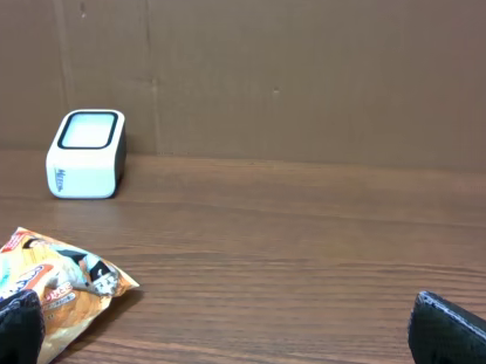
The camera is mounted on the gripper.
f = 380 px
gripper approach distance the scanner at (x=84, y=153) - 38.5 centimeters
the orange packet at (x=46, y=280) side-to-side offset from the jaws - 13.0 centimeters to the left
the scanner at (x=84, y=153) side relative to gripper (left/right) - Left
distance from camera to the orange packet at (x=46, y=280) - 27.5 centimeters
